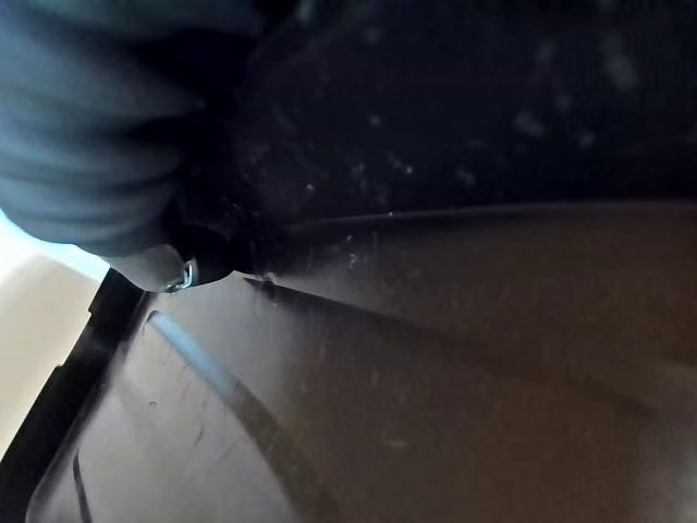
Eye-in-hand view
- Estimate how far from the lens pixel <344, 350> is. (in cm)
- about 7.4 cm
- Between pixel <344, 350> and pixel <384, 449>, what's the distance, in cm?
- about 2.1 cm
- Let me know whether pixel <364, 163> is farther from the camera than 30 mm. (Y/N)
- Y
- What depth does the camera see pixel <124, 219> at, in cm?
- about 7.5 cm
